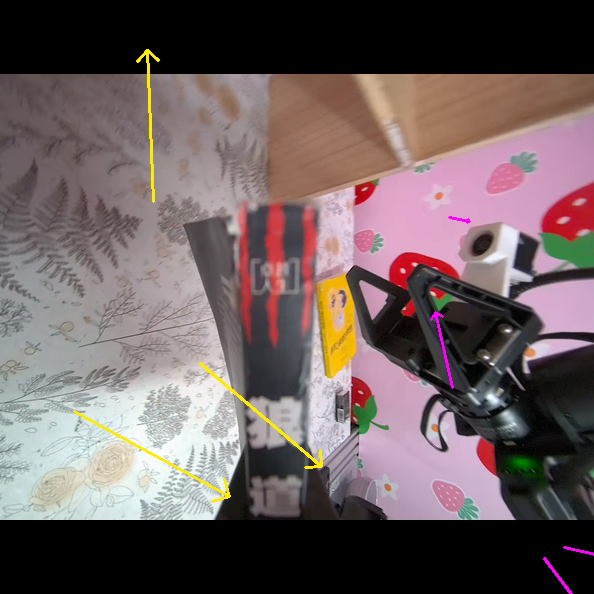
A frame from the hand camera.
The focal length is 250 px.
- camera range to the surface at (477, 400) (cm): 19
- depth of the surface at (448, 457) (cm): 63
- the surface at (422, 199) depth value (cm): 67
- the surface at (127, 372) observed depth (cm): 23
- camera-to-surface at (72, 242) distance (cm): 19
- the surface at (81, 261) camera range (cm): 20
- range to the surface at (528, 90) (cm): 25
